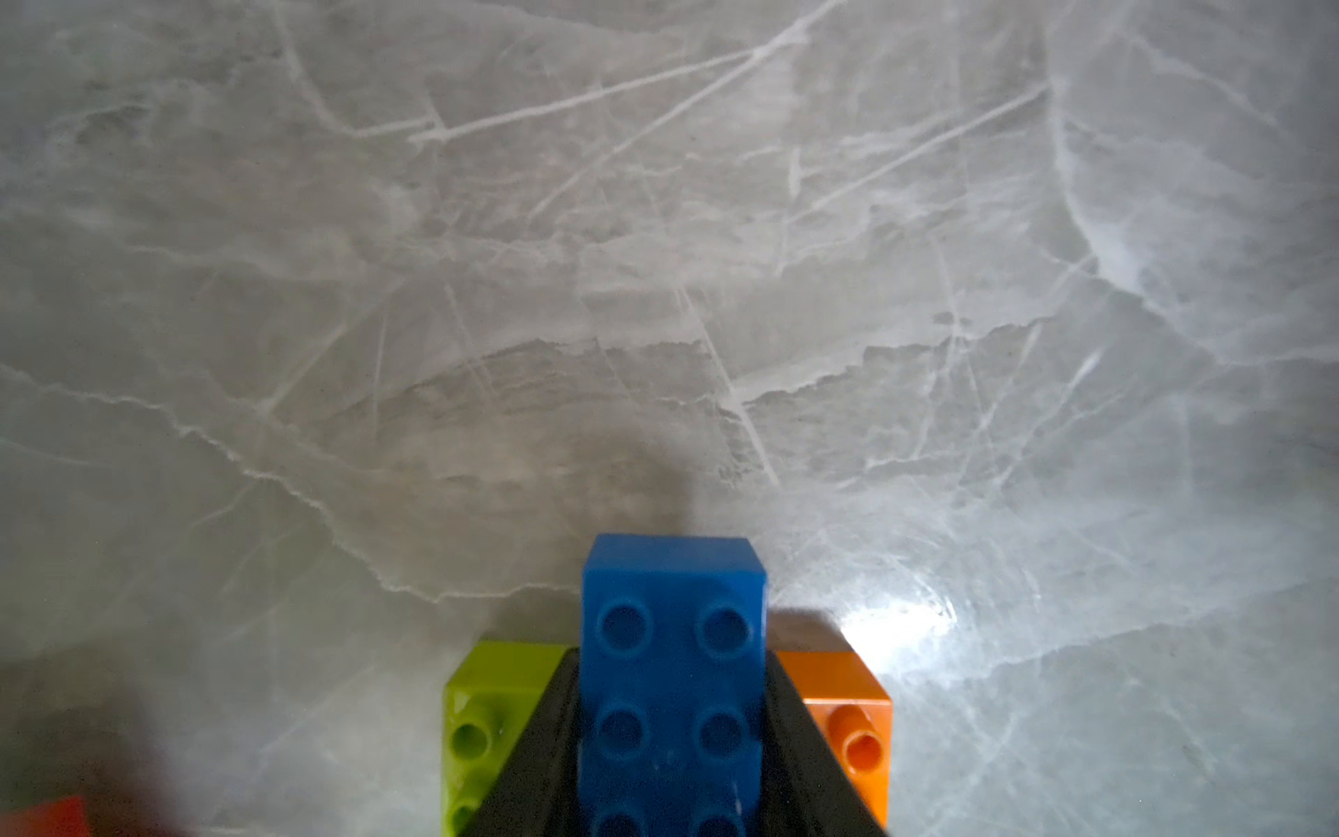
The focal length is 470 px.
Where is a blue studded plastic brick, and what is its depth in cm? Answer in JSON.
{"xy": [671, 594], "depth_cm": 7.7}
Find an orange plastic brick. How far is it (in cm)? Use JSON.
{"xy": [839, 687], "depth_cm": 10.4}
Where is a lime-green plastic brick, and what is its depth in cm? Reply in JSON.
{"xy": [490, 699], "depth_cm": 10.1}
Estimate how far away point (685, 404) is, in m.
0.116
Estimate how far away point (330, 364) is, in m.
0.115
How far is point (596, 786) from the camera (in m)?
0.076
